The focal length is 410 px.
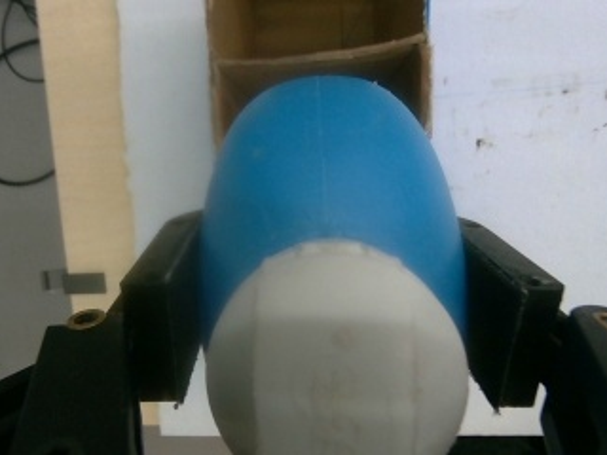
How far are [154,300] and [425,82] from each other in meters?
0.160

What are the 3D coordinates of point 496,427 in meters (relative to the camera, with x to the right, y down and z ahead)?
(0.170, 0.177, 0.372)

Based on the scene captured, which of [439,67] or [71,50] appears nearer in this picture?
[439,67]

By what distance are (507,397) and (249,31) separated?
302 mm

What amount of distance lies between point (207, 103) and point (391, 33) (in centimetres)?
16.6

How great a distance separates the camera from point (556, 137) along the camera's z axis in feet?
1.128

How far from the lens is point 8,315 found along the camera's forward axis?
1060mm

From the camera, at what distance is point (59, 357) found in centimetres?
5.9

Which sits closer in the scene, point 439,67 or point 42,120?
point 439,67

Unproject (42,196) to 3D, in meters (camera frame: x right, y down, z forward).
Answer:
(-0.673, -0.081, 1.018)

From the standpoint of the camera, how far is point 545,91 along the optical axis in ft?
1.116

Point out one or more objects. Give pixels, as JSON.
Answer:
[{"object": "box", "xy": [317, 48]}]

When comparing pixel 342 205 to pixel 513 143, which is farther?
pixel 513 143

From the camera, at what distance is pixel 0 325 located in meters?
1.064

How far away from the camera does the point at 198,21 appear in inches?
13.63

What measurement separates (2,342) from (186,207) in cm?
106.3

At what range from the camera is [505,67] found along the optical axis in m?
0.339

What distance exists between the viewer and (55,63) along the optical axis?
367 mm
